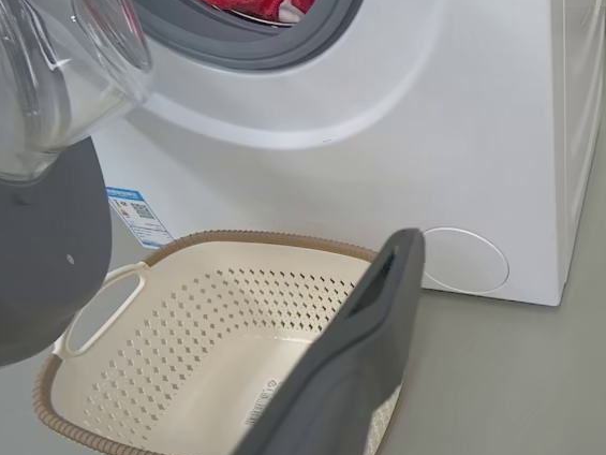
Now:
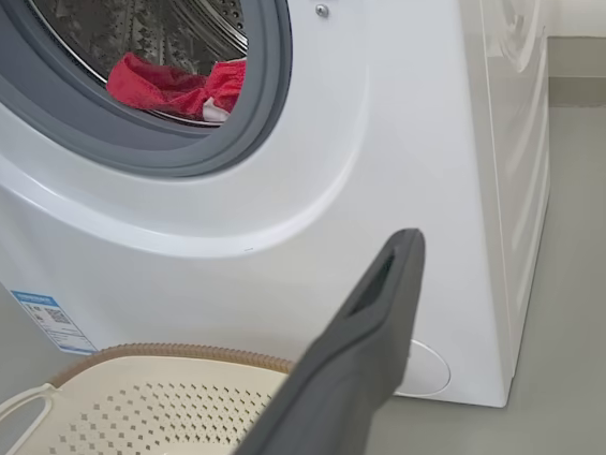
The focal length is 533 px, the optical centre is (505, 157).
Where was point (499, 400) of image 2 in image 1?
[553, 300]
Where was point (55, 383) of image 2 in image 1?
[148, 262]
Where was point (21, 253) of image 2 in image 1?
[112, 148]
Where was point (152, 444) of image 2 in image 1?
[232, 327]
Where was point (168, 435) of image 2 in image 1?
[247, 319]
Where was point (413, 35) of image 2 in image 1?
out of view
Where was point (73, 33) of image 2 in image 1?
out of view
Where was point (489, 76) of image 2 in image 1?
out of view
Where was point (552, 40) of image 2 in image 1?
out of view
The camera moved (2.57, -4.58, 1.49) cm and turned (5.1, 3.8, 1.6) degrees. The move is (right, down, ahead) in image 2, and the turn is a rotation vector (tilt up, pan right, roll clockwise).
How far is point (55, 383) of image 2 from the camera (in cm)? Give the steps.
Match in image 1: (148, 262)
Lens distortion: too large to triangulate
Depth: about 45.5 cm
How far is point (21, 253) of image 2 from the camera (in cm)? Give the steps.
Match in image 1: (112, 148)
Lens distortion: too large to triangulate
Depth: about 51.8 cm
